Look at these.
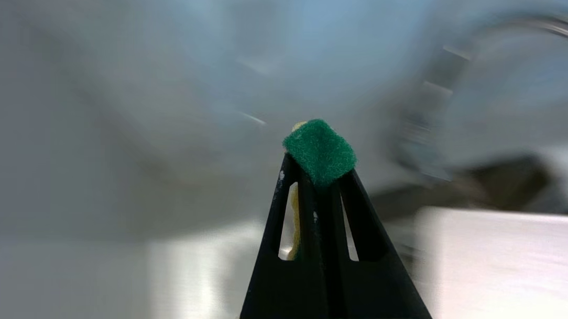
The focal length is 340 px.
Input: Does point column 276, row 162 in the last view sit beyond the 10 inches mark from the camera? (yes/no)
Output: yes
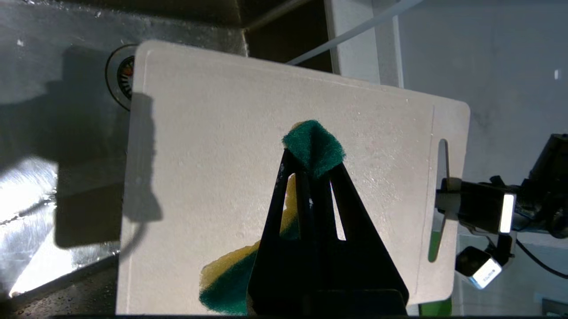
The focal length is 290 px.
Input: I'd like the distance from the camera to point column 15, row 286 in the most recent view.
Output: ~13.9 inches
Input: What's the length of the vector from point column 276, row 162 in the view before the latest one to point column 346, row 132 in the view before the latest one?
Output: ~5.3 inches
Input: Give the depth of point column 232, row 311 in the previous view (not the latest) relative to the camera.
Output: ~19.5 inches
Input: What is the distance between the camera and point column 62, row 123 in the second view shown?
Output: ~15.9 inches
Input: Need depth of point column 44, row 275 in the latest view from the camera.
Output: ~14.6 inches
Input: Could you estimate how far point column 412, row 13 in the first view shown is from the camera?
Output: ~18.1 inches
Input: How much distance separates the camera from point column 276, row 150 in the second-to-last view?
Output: ~24.5 inches
